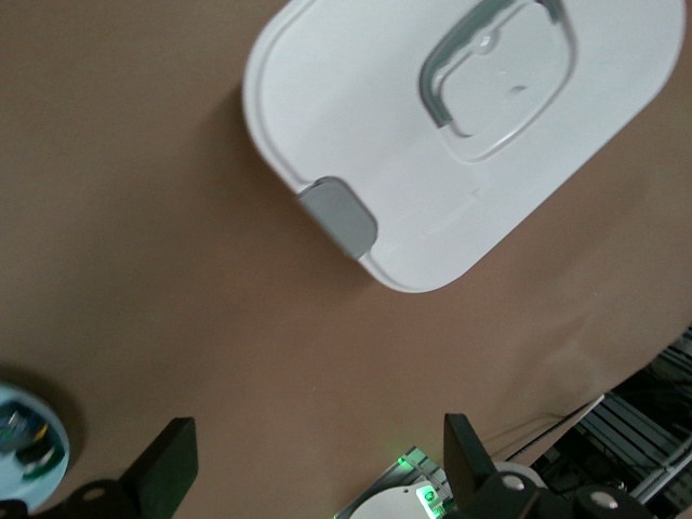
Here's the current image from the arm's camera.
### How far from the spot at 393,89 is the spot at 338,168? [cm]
6.4

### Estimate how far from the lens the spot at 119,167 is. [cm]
37.7

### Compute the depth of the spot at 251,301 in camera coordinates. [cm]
46.8

